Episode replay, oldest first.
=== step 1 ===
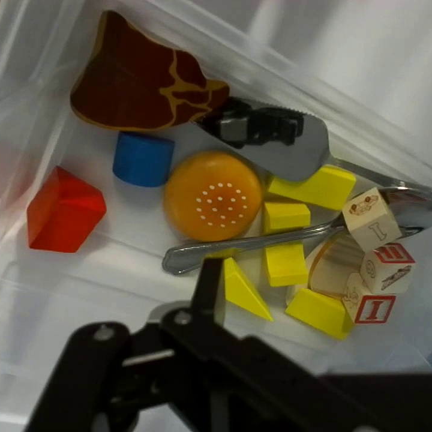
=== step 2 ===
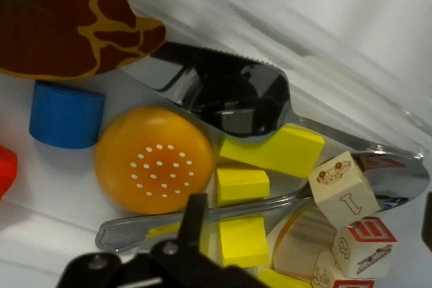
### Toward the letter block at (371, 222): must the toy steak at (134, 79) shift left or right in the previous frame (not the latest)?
Right

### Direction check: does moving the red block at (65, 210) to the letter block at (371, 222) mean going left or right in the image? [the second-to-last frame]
Right

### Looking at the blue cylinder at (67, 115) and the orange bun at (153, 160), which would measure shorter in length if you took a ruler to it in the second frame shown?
The blue cylinder

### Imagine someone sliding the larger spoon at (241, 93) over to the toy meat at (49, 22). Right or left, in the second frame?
Left

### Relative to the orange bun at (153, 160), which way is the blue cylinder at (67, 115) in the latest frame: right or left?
Left

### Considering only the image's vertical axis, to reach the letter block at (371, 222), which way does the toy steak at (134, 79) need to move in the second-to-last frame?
Down

